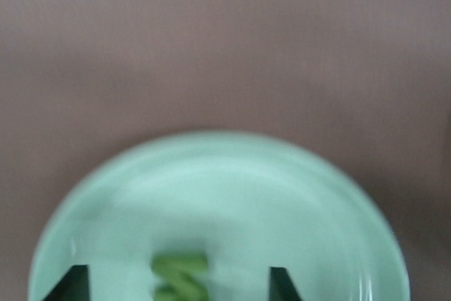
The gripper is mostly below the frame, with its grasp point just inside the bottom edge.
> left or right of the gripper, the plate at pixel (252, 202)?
right
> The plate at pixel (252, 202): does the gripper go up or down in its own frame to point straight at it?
up
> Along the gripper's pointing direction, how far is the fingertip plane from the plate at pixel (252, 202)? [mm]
28
